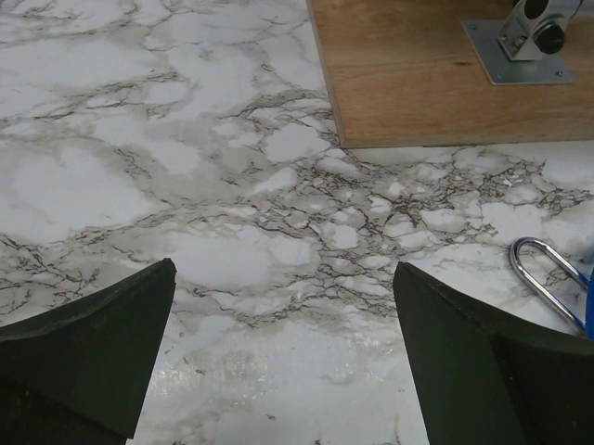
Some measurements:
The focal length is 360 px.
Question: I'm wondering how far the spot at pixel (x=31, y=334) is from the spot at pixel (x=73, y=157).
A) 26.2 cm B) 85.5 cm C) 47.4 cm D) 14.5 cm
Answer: A

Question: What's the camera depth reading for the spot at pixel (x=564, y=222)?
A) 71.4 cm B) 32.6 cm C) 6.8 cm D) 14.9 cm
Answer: B

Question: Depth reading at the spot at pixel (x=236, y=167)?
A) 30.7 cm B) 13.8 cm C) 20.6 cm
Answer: A

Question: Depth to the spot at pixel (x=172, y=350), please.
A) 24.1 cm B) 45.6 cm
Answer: A

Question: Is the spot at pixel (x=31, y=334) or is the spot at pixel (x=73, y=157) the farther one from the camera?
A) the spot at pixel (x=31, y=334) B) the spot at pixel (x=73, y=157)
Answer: B

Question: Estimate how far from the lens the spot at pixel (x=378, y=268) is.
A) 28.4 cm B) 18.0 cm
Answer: A

